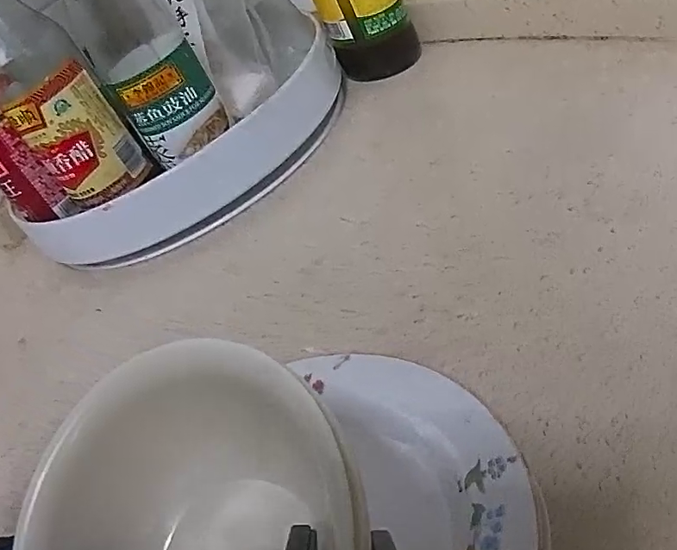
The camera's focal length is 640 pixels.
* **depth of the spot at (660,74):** 0.400 m.
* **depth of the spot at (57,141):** 0.384 m.
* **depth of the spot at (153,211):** 0.417 m.
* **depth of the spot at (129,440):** 0.175 m.
